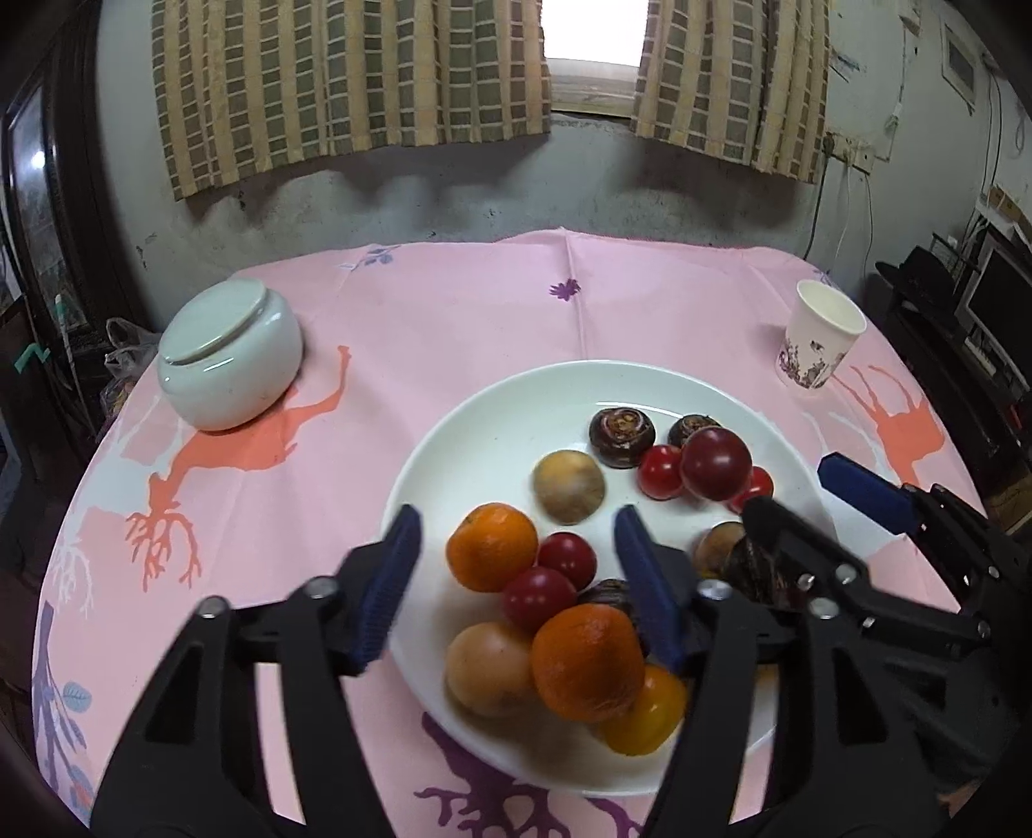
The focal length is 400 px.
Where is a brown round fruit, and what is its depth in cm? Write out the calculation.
Location: (567, 484)
Opposite edges: (548, 454), (589, 516)
Size in the image = sqrt((589 - 548)^2 + (516 - 454)^2) = 74 px
True size: about 4.1 cm
Depth = focal length * true size / size in the image = 400 * 4.1 / 74 = 22.2 cm
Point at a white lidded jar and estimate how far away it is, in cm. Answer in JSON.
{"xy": [229, 358], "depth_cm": 23.1}
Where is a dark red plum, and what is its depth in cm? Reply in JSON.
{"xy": [716, 462], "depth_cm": 17.9}
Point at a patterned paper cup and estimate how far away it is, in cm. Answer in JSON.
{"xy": [820, 344], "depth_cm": 24.6}
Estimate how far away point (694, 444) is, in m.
0.19
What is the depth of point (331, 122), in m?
0.55
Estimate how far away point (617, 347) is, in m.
0.31
